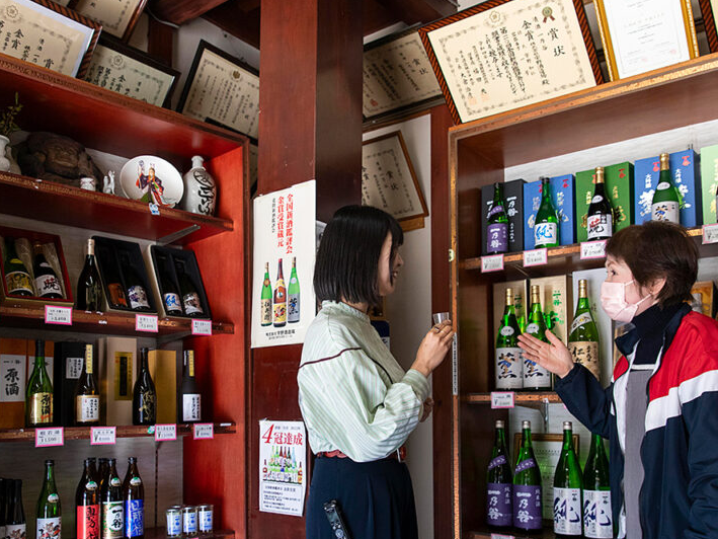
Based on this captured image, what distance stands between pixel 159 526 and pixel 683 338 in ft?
6.87

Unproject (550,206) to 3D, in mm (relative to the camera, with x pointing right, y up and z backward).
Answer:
(697, 230, -2750)

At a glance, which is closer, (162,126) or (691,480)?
(691,480)

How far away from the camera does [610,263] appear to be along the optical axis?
209 cm

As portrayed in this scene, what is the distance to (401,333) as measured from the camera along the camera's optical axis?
3.50m

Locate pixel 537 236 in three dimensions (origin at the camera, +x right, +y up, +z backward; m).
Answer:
(0.64, 0.12, -2.71)

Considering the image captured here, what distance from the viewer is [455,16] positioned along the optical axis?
285 cm

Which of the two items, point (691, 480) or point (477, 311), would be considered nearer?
point (691, 480)

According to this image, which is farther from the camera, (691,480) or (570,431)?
(570,431)

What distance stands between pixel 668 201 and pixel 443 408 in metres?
1.33

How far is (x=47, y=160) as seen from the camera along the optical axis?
8.38 ft

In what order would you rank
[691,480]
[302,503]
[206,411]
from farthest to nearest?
[206,411] > [302,503] > [691,480]

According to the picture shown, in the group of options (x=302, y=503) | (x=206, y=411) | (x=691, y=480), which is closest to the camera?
(x=691, y=480)

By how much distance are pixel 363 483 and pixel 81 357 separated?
50.2 inches

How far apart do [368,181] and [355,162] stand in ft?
3.01

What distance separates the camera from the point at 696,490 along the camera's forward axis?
170cm

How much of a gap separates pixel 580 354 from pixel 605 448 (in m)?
0.36

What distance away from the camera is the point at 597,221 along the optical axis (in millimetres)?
2555

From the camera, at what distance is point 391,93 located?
3.60 m

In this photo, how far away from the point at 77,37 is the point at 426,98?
1.57 metres

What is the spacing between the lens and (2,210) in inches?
101

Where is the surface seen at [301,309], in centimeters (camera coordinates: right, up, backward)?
(-20, -14, -253)

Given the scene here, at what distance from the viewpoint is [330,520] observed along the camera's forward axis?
1.78m
